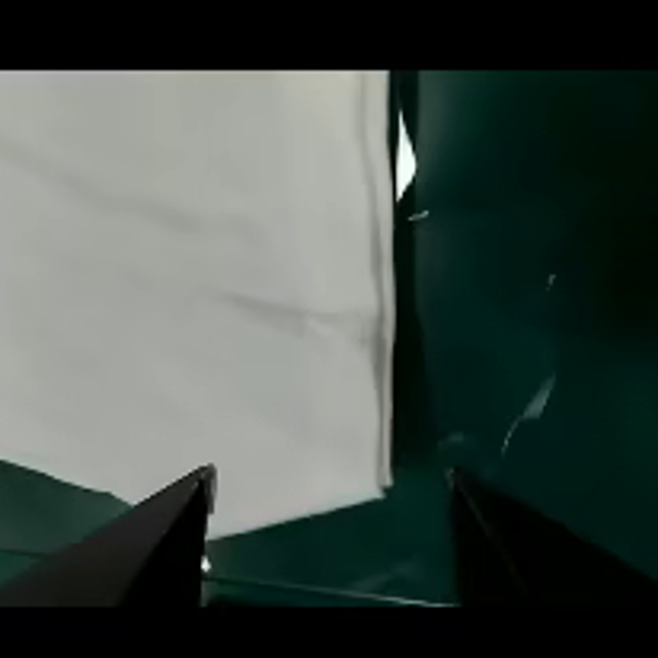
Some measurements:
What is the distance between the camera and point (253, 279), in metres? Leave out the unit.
0.213

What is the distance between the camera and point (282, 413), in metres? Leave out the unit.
0.239

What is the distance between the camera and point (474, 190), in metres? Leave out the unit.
0.179

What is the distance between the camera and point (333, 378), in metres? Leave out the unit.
0.224

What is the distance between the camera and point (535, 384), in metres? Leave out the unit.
0.203

